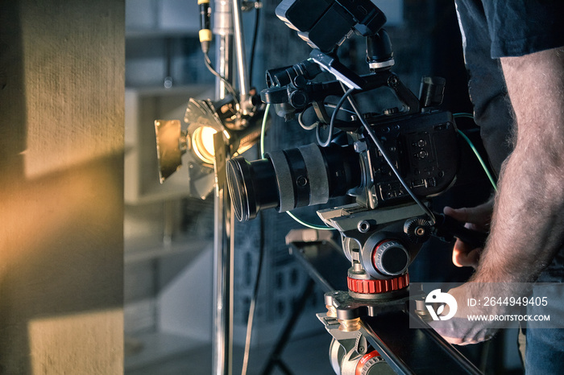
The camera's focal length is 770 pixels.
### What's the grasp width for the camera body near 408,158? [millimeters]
I'd say 113 mm.

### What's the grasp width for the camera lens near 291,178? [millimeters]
I'd say 70 mm.

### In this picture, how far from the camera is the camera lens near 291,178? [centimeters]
The camera is 93.4 cm from the camera lens near 291,178.

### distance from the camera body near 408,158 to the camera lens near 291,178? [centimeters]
Around 14.4 cm, point to point.

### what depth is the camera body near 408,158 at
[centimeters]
I'd say 91.8 cm.

